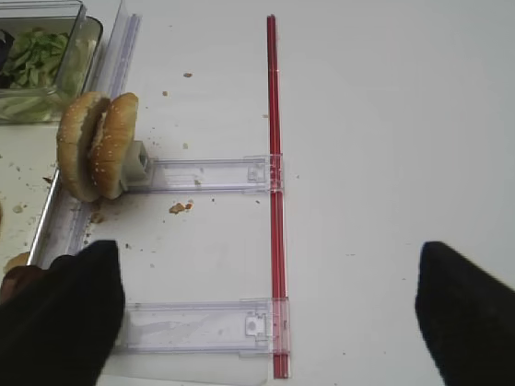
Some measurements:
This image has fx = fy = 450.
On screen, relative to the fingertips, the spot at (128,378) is lower.
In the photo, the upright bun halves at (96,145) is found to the left of the gripper.
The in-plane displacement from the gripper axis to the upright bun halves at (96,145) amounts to 13 centimeters to the left and 5 centimeters down.
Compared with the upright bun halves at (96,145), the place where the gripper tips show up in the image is lower.
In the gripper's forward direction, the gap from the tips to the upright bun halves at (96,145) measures 22 centimeters.
